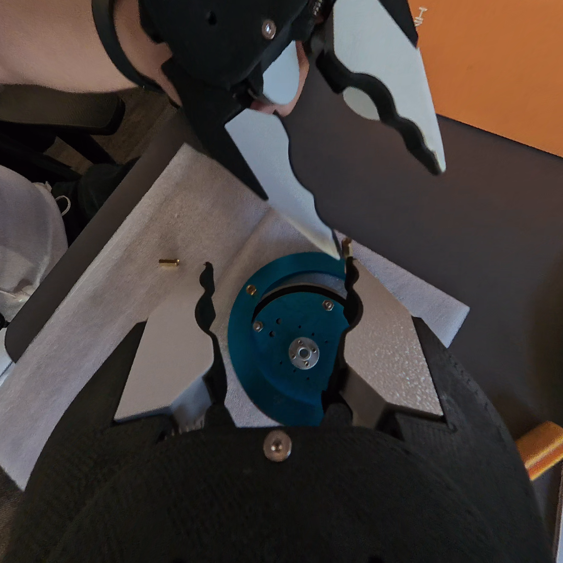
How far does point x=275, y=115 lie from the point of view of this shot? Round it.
About 12 cm.

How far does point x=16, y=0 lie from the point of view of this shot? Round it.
About 17 cm.

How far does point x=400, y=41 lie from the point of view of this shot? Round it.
About 11 cm.

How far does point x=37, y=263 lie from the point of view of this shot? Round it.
About 28 cm.

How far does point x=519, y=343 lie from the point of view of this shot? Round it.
About 17 cm.

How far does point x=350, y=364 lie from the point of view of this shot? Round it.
About 7 cm.

